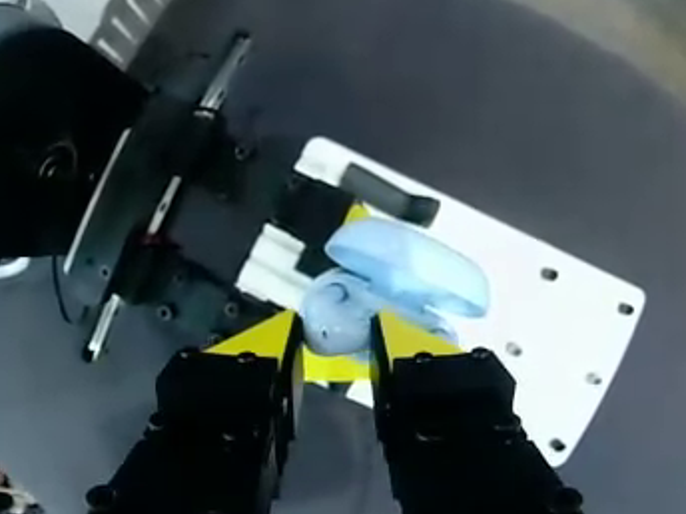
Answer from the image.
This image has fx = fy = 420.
Nearer to camera: the pale blue earbud case @ (411, 269), or point (479, 130)?
Answer:
The pale blue earbud case @ (411, 269)
Not the pixel distance, the real one: how far is point (68, 168) from the pale blue earbud case @ (411, 269)?
Answer:
98 mm
distance from camera to point (88, 16)?
Answer:
299 mm
Point (627, 357): more than 120 mm from the lens or not?
Answer:
Yes
